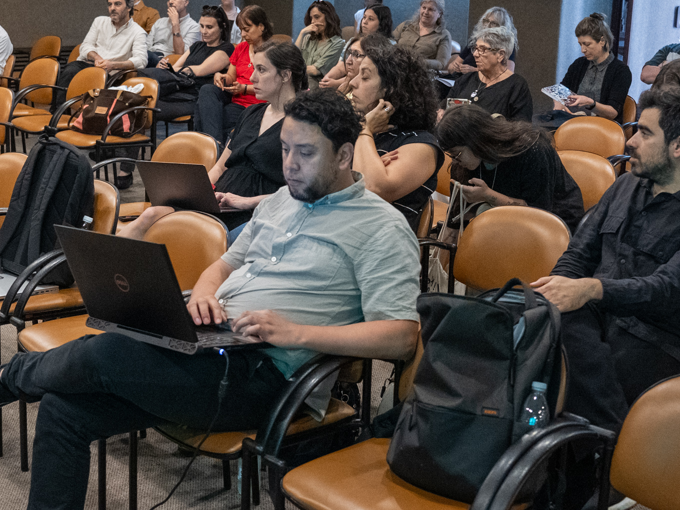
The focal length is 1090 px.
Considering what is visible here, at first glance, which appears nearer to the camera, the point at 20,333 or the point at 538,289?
the point at 538,289

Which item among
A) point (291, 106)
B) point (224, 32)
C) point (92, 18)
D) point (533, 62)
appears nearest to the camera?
point (291, 106)

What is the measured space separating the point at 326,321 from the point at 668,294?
0.93m

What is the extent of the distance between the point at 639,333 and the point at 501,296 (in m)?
0.50

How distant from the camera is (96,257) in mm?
2862

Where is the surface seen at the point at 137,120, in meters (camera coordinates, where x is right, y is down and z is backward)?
(-1.36, -0.90, -7.29)

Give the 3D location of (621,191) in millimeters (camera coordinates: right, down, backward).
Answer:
(849, -193, -3326)

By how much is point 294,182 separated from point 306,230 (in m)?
0.13

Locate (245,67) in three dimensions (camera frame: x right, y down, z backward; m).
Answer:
(-0.65, -1.28, -7.42)

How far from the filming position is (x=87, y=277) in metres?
2.94

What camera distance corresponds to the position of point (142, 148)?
7.94m

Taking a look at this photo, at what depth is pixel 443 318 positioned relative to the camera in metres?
2.49

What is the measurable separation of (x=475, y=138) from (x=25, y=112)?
4900 millimetres

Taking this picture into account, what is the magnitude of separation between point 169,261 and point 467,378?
0.76 metres

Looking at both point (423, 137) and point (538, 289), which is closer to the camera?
point (538, 289)

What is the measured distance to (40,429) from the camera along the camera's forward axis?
279cm

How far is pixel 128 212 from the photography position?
504 centimetres

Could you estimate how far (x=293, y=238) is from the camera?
299 centimetres

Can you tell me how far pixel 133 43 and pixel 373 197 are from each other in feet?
20.9

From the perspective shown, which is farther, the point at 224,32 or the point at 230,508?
the point at 224,32

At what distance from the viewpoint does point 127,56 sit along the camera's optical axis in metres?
8.95

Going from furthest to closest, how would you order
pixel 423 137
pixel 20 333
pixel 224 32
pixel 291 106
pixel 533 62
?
pixel 533 62
pixel 224 32
pixel 423 137
pixel 20 333
pixel 291 106

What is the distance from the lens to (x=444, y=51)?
31.3ft
